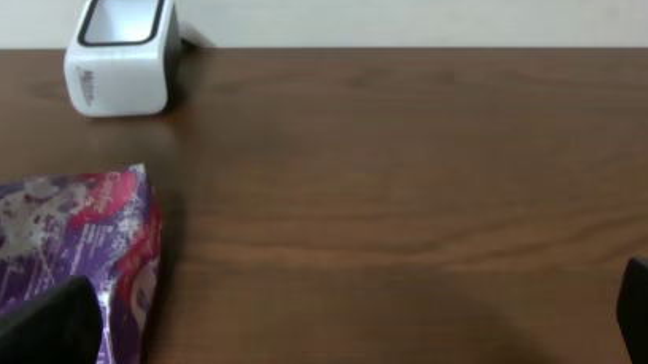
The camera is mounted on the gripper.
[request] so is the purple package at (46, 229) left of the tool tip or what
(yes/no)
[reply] Yes
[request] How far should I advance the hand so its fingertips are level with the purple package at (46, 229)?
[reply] Roughly 0.152 meters
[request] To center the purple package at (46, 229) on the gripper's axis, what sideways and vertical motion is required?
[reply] Left 0.161 meters, then down 0.091 meters
